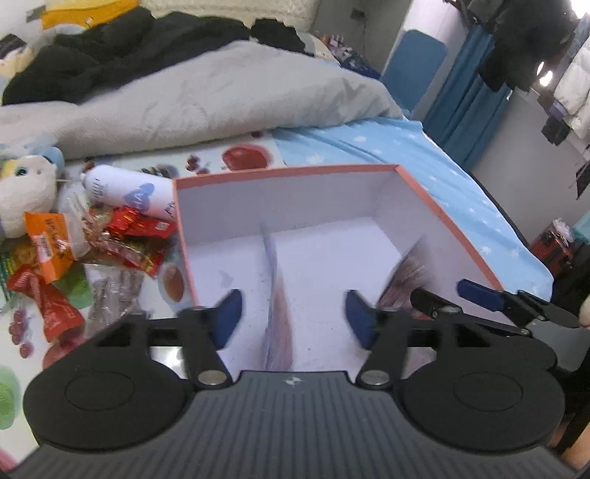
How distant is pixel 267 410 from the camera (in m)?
0.049

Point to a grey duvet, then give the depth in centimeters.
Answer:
[207, 100], 47.0 centimeters

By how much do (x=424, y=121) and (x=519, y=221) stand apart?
119.7 cm

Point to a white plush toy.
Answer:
(22, 188)

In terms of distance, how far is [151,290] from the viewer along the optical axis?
294 millimetres

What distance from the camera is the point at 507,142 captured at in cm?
160.3

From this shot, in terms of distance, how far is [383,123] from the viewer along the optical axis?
76.7 cm

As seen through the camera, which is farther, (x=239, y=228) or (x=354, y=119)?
(x=354, y=119)

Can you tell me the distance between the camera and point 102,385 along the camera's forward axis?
0.047m

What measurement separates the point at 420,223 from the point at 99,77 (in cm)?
67.1

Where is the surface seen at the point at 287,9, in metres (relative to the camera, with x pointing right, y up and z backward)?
(-0.046, 1.447, -1.364)

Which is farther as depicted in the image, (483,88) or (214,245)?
(483,88)

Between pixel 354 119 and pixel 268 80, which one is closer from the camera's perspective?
pixel 268 80

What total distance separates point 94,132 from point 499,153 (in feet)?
7.982

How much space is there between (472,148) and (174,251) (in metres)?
2.282

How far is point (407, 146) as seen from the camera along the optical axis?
72.3 centimetres

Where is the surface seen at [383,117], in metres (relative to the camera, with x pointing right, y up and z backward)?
(0.270, 0.346, -0.758)

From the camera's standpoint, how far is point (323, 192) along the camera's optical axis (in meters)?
0.349

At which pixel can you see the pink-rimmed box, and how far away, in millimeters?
[446, 217], 325 millimeters

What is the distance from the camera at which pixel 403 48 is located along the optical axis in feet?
4.488
